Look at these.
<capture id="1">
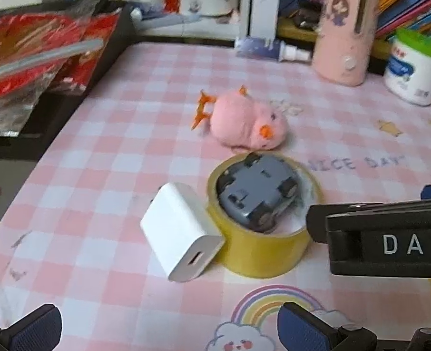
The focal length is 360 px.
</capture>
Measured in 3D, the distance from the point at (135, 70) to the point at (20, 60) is 17cm.
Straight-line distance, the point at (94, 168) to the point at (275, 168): 16cm.
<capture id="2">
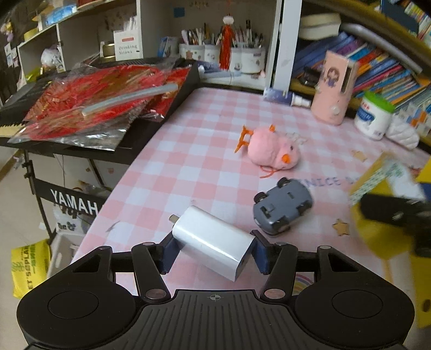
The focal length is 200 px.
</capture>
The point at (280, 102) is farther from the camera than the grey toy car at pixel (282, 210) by 27cm.
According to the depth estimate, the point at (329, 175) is 28cm from the camera.
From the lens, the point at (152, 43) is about 54cm away.
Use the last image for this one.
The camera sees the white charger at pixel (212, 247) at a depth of 12cm.
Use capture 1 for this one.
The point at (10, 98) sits 31cm from the camera.
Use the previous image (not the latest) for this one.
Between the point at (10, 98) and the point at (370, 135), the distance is 40cm.
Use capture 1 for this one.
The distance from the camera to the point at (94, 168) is 31cm.
